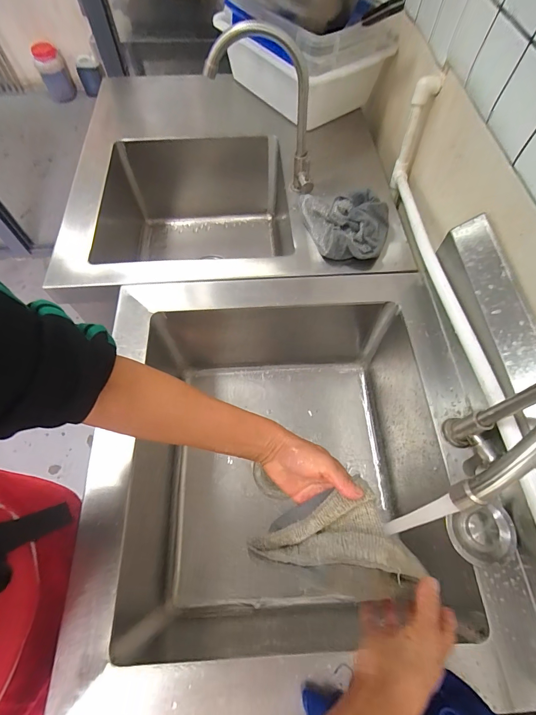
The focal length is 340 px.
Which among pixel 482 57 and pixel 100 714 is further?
pixel 482 57

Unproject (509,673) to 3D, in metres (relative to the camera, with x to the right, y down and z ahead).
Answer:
(0.267, 0.350, 0.374)

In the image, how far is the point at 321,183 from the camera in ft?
2.98

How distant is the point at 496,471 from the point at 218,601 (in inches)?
21.34

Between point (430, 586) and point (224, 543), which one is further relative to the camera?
point (224, 543)

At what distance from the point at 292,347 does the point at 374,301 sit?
207 millimetres

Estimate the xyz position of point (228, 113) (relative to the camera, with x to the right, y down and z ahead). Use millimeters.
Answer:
(-116, -718, 997)

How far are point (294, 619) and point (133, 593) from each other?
26.4 centimetres

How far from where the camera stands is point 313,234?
25.82 inches

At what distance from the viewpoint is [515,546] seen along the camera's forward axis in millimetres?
411

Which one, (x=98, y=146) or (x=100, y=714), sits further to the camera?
(x=98, y=146)

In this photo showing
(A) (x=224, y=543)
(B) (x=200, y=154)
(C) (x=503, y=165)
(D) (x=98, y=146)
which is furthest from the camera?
(D) (x=98, y=146)

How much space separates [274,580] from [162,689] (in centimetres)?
27.9

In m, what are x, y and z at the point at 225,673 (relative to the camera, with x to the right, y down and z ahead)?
(-0.046, 0.347, 0.372)

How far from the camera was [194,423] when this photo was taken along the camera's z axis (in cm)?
36.9

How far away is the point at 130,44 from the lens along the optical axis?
42.27 inches

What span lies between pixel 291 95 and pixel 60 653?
3.402ft

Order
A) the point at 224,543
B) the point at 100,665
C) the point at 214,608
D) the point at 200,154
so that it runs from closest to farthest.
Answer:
the point at 100,665, the point at 214,608, the point at 224,543, the point at 200,154

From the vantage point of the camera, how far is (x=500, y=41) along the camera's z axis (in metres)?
0.48

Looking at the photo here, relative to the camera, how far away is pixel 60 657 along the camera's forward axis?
374 millimetres

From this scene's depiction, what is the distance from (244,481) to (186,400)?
396 millimetres

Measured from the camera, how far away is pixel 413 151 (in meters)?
0.70

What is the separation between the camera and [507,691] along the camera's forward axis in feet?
1.21
